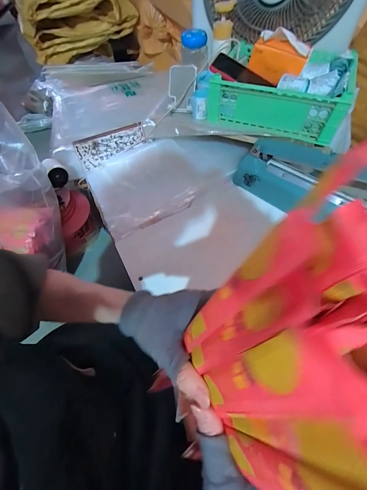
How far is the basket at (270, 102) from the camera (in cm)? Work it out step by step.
Opposite edges: (207, 98), (355, 98)
Actual size ≈ 35.6 cm
Apparent size = 355 - 207 = 148 px
Focal length ≈ 240 px
Distance = focal length × actual size / apparent size = 240 × 35.6 / 148 = 57.7 cm
